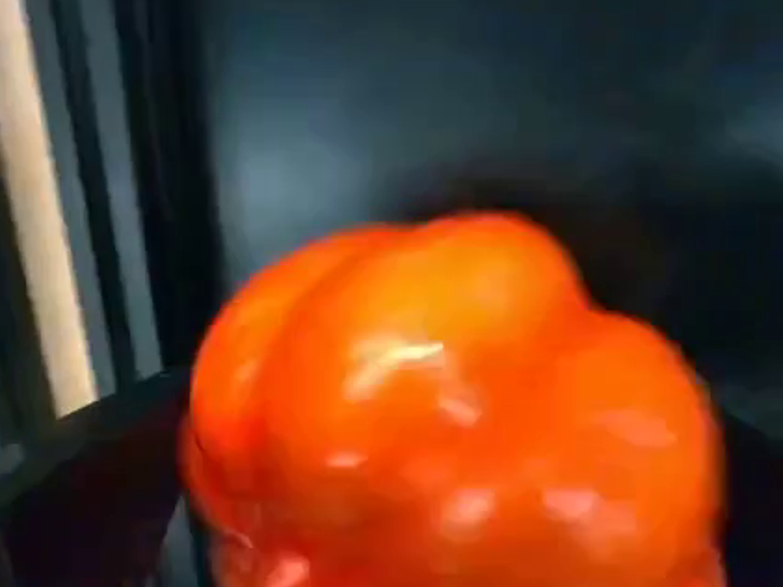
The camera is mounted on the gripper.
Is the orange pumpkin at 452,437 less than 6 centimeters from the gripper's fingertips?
yes

